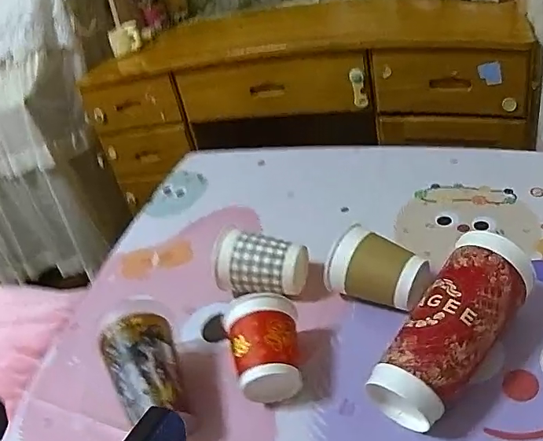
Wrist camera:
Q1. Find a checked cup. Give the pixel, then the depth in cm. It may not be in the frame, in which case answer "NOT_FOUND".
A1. (259, 265), 59.9 centimetres

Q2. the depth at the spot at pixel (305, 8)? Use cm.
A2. 182.5

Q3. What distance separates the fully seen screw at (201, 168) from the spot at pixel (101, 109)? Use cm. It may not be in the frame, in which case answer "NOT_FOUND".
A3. NOT_FOUND

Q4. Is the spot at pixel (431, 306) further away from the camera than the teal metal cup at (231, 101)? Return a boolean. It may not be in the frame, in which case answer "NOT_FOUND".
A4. NOT_FOUND

